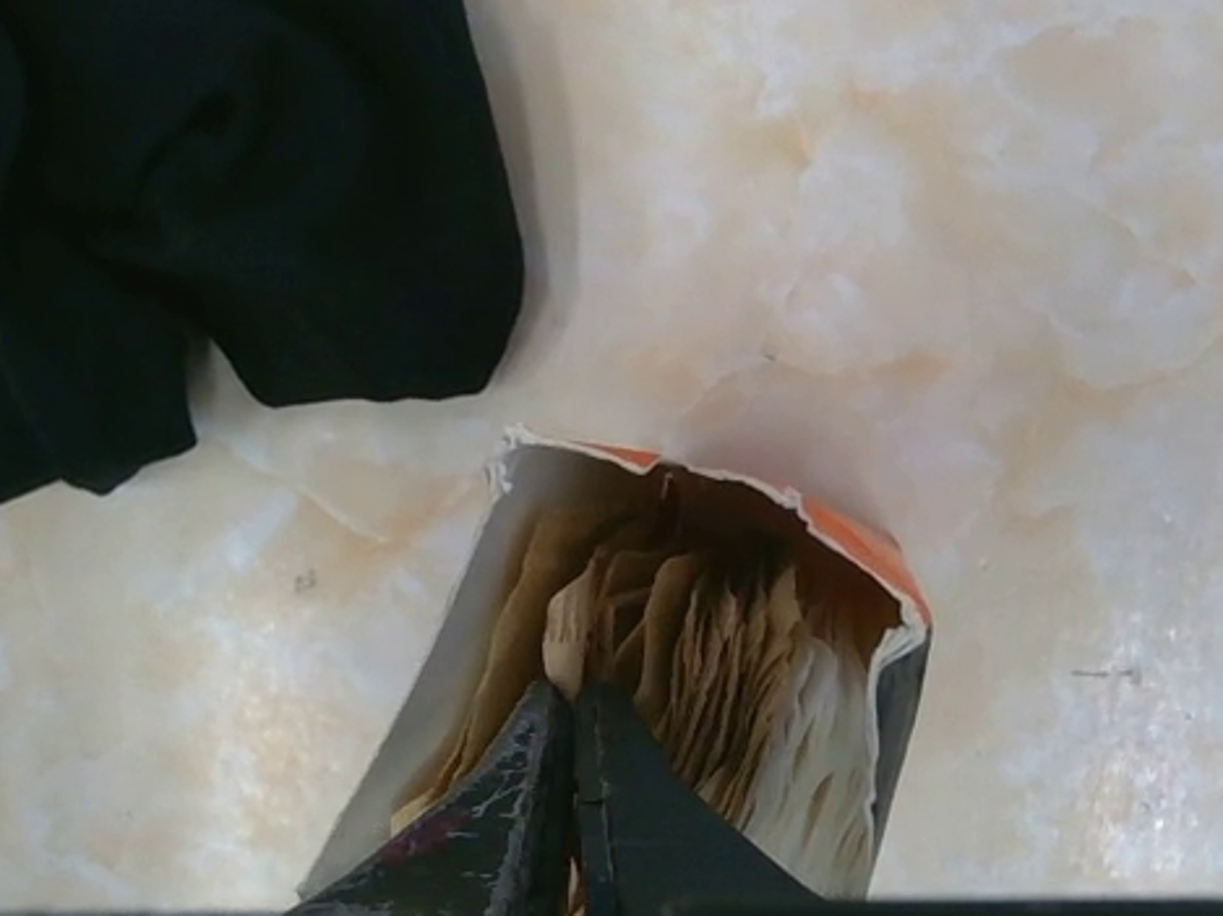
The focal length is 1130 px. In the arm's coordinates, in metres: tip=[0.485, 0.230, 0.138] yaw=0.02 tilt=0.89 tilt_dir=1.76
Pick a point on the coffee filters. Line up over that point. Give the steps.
Coffee filters: pixel (731, 653)
Where the gripper would land: (693, 635)
Offset right in the image ≈ 0.020 m
Offset up in the image ≈ 0.007 m
Image right, in the arm's axes = (cos(yaw), sin(yaw)) = (cos(0.02), sin(0.02)) = (1.000, 0.020)
Image up, in the arm's axes = (-sin(yaw), cos(yaw)) = (-0.020, 1.000)
Move = offset right × image right + offset up × image up = 0.020 × (1.000, 0.020) + 0.007 × (-0.020, 1.000) = (0.020, 0.007) m
New position = tip + move = (0.485, 0.230) + (0.020, 0.007) = (0.505, 0.237) m
Distance to move = √(0.020² + 0.007²) = 0.021 m
Lined up before moving (within 0.02 m)? 0.021 ≥ 0.02, so no
